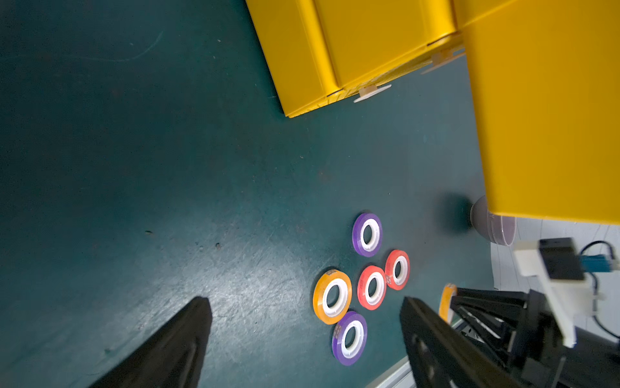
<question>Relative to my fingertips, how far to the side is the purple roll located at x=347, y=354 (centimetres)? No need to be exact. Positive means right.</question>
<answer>5</answer>
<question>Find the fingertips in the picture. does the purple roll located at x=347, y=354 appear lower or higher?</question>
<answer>lower</answer>
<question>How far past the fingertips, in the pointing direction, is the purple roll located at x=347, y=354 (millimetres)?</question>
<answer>83</answer>
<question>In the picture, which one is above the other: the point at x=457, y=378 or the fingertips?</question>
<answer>the fingertips</answer>
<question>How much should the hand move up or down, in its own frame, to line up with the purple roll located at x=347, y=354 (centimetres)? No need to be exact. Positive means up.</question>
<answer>-19</answer>
